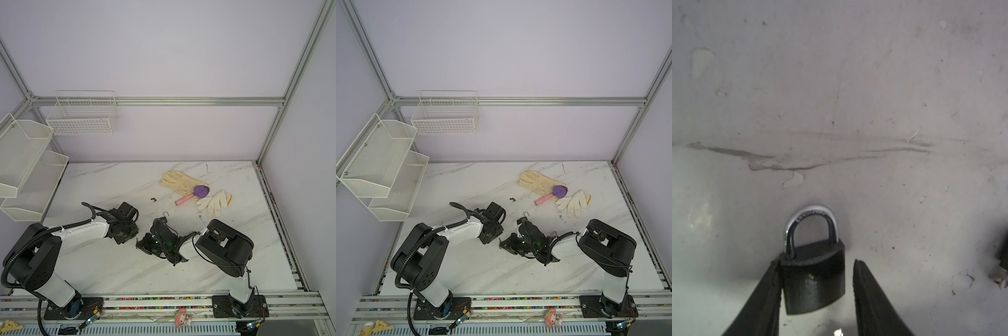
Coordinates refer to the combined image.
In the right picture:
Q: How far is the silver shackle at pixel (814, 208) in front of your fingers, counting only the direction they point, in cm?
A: Close to 1.4 cm.
